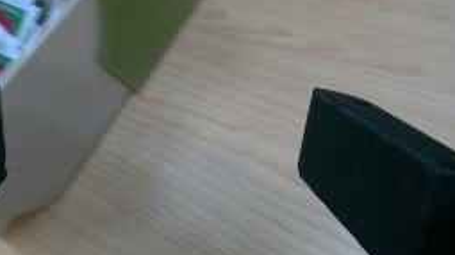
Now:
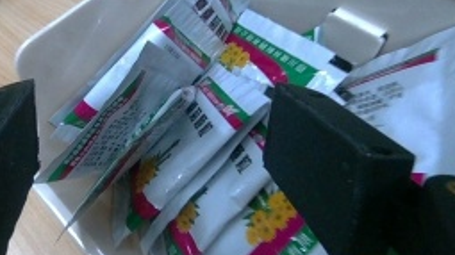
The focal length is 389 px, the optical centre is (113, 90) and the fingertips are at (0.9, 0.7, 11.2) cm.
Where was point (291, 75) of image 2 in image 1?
[15, 20]
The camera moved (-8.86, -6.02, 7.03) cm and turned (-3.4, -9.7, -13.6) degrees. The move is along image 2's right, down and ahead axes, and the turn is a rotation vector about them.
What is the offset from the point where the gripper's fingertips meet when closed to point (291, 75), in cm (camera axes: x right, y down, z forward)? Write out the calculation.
Match in image 1: (15, 20)
Lens distortion: small
Without the rotation = (15, 20) rotated by (3.4, 9.7, 13.6) degrees = (103, -15)
Disparity in x = 103 - 291 = -188 px
Pixels from centre = 103 - 113 = -10 px
Depth = (focal length × move right - pixels from centre × move ahead) / disparity = (389 × (-8.86) - (-10) × 7.03) / (-188) = (-3446.54 - (-70.3)) / (-188) = -3376.24 / (-188) = 18.0 cm
Right of the camera = (x - centre x) × depth / focal length = (291 - 113) × 18.0 / 389 = 8.2 cm
Down from the camera = (y - centre y) × depth / focal length = (75 - 90) × 18.0 / 389 = -0.7 cm
Offset = (right, down, depth) - fingertips = (8.2, -0.7, 18.0) - (0.9, 0.7, 11.2) = (7.3, -1.4, 6.8) cm
Is that point where the fingertips would close? no
